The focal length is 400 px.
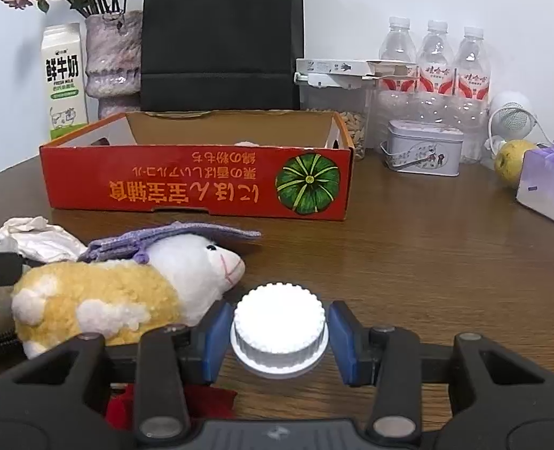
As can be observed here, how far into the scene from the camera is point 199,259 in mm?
218

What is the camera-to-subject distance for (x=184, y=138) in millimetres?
580

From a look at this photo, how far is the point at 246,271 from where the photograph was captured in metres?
0.293

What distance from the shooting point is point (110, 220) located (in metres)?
0.370

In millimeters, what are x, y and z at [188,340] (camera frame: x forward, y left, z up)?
(100, 23, -31)

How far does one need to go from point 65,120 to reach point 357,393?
0.646 meters

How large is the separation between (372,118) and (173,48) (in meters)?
0.330

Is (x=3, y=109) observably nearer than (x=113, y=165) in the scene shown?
No

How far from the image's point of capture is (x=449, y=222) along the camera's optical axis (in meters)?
0.376

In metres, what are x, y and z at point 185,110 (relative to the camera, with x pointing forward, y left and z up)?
(0.595, 0.144, 0.180)

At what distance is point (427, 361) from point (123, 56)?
651 millimetres

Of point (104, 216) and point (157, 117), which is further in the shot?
point (157, 117)

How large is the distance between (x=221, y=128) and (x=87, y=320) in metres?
0.453

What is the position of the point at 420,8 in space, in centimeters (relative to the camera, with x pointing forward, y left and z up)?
(55.1, -23.6, 35.4)

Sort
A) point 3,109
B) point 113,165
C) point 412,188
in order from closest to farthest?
point 113,165 < point 412,188 < point 3,109

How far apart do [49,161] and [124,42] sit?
309 millimetres

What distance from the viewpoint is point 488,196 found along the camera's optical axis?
0.450 meters

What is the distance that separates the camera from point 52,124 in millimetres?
598

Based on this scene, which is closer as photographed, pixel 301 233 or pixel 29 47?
pixel 301 233

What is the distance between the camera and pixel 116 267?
180 millimetres

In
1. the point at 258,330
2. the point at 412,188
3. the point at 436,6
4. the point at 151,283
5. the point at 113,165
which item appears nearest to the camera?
the point at 258,330

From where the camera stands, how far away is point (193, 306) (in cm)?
20.0

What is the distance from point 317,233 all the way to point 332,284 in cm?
8.3
